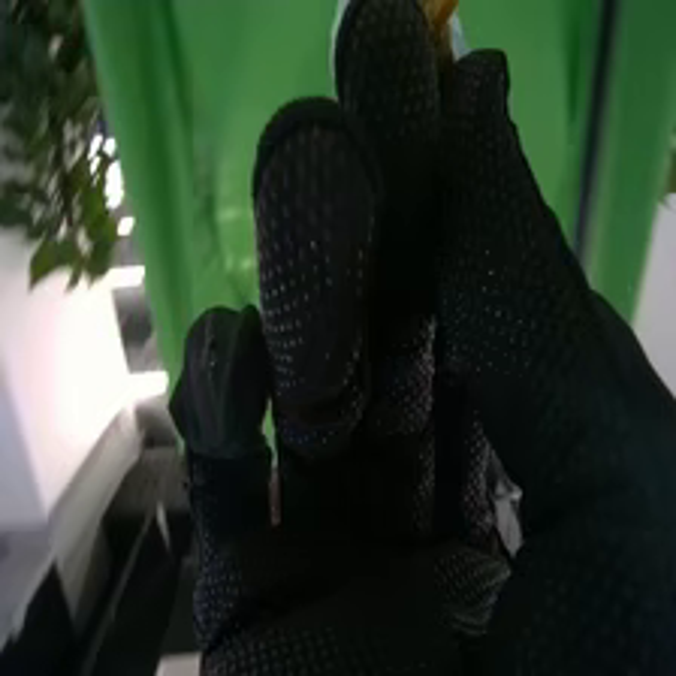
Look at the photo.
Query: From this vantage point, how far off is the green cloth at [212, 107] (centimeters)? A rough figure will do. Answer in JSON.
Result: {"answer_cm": 113}
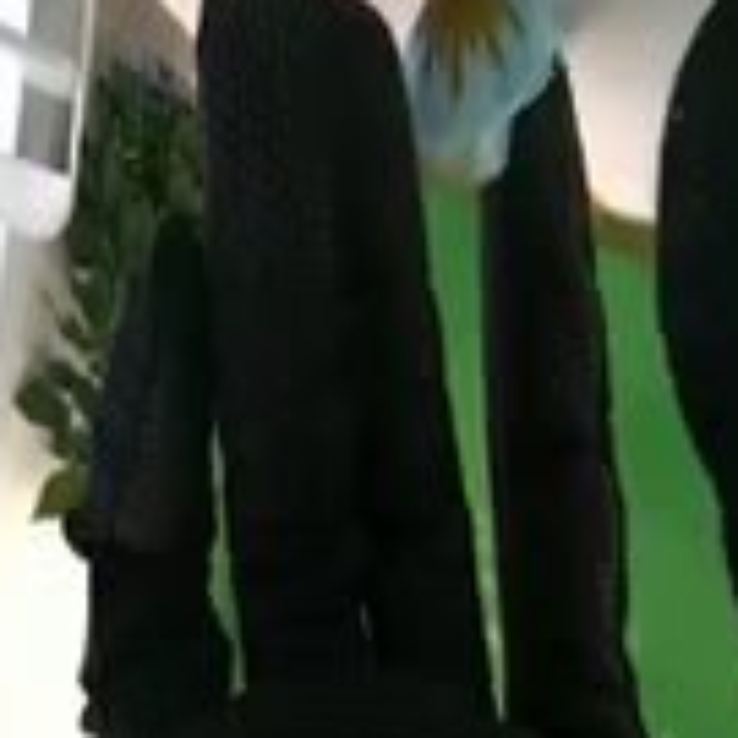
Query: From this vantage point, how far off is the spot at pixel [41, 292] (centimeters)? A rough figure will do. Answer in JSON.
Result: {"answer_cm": 273}
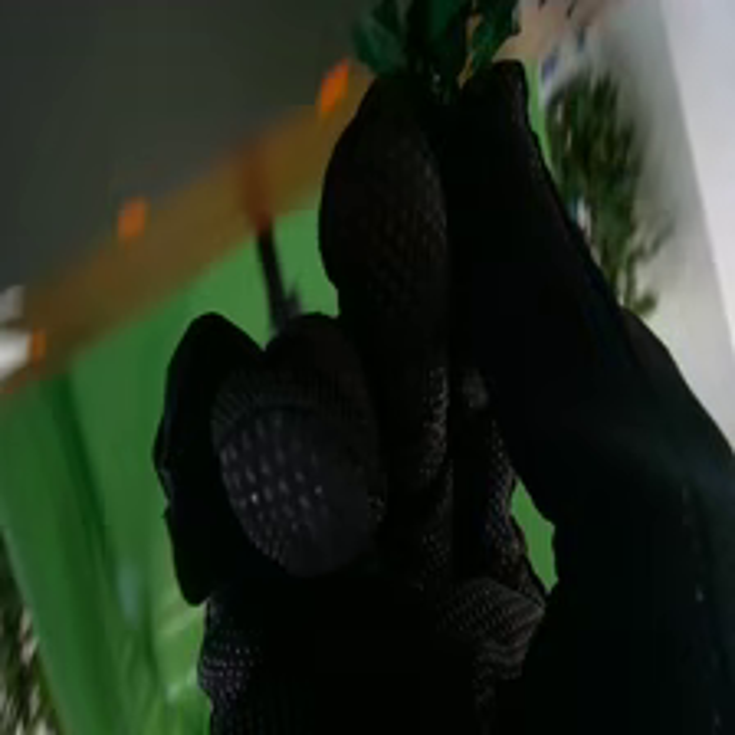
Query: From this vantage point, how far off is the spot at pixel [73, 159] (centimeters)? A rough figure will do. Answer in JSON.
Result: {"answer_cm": 20}
